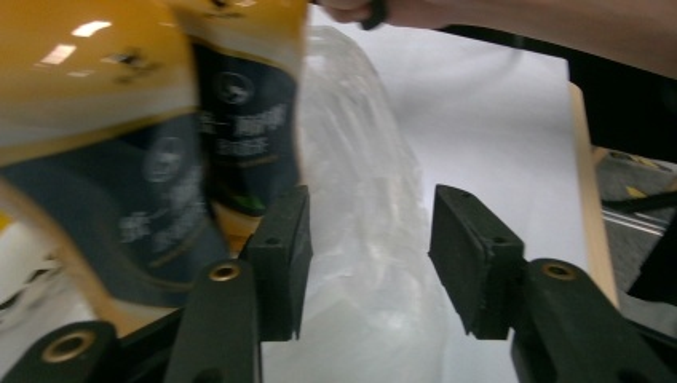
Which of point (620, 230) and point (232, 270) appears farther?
point (620, 230)

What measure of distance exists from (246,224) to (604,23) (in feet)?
0.871

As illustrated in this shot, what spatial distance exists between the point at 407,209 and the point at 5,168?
0.187 m

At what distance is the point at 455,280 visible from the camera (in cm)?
8.5

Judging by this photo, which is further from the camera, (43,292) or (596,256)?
(596,256)

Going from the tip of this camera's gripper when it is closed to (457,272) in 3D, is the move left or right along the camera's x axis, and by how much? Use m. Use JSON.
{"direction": "right", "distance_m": 0.019}

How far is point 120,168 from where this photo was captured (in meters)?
0.082

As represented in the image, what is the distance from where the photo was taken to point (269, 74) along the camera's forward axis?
12.1cm

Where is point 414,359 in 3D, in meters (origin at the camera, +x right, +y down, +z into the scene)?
(0.034, 0.075, 0.155)

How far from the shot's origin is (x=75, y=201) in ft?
0.265

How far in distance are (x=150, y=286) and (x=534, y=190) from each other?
0.779ft

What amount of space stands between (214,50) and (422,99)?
23.8 cm

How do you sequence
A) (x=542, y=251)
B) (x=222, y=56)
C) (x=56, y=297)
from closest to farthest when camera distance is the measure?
(x=222, y=56), (x=56, y=297), (x=542, y=251)

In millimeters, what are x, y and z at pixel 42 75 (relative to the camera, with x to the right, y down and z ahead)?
(-54, -21, 62)

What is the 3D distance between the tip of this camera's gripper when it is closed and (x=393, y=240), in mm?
93

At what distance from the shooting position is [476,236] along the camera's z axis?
0.249 ft

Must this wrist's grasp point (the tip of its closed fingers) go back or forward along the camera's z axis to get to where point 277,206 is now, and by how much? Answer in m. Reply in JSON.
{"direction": "back", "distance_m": 0.022}

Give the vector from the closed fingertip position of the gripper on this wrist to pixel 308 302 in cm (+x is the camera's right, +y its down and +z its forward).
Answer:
(-2.4, 4.7, 5.7)

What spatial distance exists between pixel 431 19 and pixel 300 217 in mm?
211

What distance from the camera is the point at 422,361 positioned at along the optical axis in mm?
155

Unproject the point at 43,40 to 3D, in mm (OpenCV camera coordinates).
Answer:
(-54, -28, 63)

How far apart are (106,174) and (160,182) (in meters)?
0.015

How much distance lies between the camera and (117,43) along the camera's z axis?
0.232 ft

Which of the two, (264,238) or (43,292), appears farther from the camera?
(43,292)

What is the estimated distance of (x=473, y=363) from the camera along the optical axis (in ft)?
0.512

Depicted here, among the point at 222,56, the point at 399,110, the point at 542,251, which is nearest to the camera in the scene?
the point at 222,56

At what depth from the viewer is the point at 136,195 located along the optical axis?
0.090 metres
